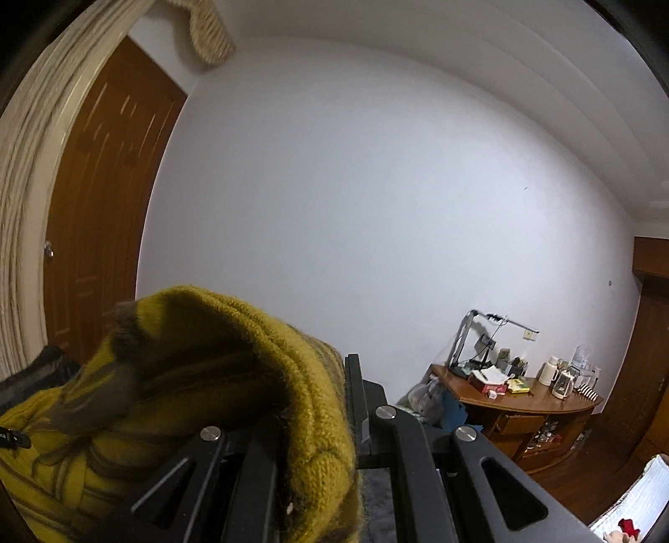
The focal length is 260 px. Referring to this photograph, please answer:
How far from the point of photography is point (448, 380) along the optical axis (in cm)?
140.5

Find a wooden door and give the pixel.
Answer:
(105,201)

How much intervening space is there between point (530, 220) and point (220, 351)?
2.00 meters

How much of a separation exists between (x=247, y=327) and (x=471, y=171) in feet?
5.63

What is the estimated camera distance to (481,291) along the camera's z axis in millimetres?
1488

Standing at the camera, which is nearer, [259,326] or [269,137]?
[259,326]

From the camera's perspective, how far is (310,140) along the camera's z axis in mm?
1283

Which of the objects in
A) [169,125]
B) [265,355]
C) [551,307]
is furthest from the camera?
[551,307]

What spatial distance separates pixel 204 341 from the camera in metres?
0.10

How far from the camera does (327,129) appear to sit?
1.27 m

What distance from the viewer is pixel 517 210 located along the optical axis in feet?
4.56

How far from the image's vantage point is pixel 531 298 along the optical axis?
1510 mm

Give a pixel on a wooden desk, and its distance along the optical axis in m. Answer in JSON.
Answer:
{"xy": [514, 401], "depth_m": 1.190}

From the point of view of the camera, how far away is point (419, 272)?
1.45m

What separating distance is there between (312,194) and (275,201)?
0.692 feet

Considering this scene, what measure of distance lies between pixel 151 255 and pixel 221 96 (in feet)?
3.71

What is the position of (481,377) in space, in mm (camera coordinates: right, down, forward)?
(889, 532, 1354)

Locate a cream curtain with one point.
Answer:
(25, 176)

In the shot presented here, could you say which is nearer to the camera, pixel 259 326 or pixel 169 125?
pixel 259 326

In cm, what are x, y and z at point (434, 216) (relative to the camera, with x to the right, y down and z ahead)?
(56.8, -43.7, 139.3)
